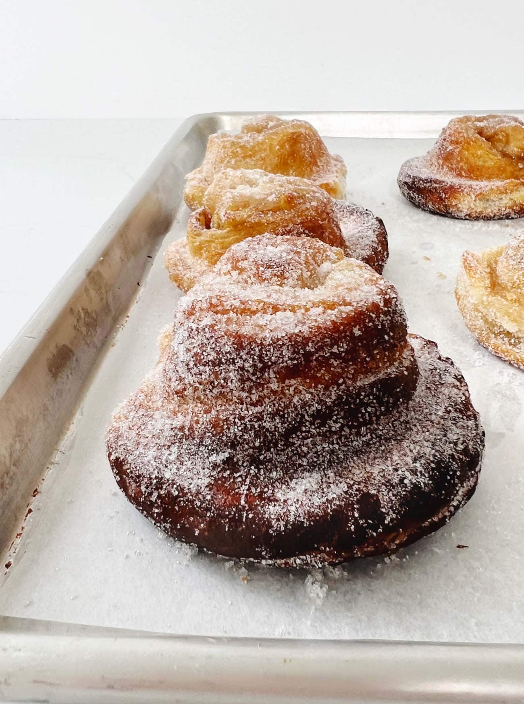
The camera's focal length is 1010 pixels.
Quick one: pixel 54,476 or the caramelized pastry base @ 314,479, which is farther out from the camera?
Pixel 54,476
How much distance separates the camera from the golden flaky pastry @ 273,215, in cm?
41.5 centimetres
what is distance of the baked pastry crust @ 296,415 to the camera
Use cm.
30.4 centimetres
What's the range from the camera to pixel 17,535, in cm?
33.0 centimetres
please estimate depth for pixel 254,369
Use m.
0.302 metres
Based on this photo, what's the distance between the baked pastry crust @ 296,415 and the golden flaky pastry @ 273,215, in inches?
5.2 inches
